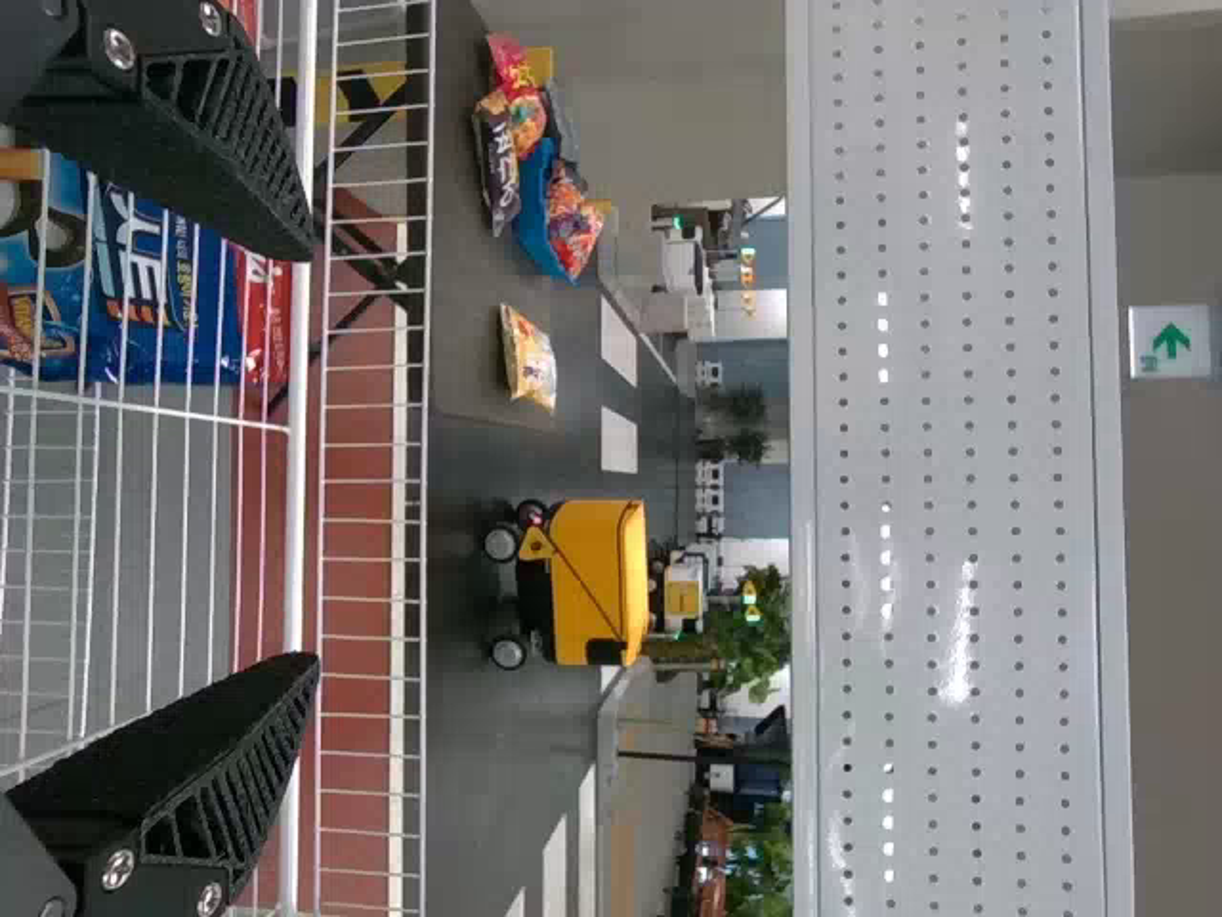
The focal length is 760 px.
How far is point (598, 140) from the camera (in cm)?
198.7
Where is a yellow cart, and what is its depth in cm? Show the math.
Position in the image: (579, 553)
Endpoints: (564, 504), (569, 664)
Size in the image = √((569 − 564)² + (664 − 504)²) = 160 px
Actual size ≈ 73.9 cm
Depth = focal length × actual size ÷ size in the image = 760 × 73.9 ÷ 160 = 351.0 cm
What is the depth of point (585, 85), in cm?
175.4
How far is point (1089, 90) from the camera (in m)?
0.46
